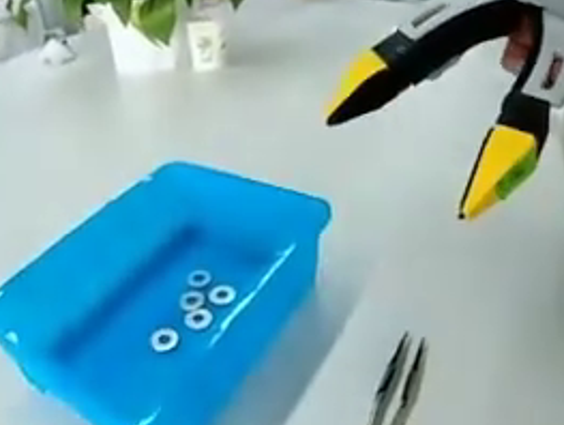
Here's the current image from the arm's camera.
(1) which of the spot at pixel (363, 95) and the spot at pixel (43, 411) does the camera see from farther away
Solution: the spot at pixel (363, 95)
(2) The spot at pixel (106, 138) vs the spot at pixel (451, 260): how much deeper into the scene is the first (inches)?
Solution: approx. 7.0 inches
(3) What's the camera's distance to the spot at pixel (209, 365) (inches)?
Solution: approx. 7.0 inches
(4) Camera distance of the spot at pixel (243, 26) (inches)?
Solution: approx. 39.1 inches
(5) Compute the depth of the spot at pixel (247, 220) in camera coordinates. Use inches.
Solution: approx. 11.2 inches
